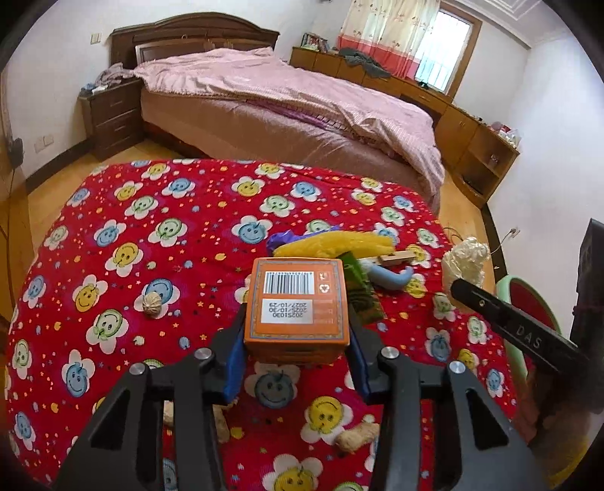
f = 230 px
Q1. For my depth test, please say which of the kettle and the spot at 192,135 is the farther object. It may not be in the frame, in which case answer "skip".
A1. skip

Q2. At which pixel can you see the red smiley tablecloth, and how far away, in centimetres? It may not be in the frame, in which case answer "skip".
A2. 125,242, 18.5 cm

Q3. Where in the image do you see the orange box, and how far from the camera (in centimetres)? It may not be in the frame, in which case answer "skip".
A3. 296,302, 9.8 cm

Q4. Answer this for the image: the spot at 331,124 closer to the camera than the spot at 347,314? Write 1 for yes and 0 for no.
A4. 0

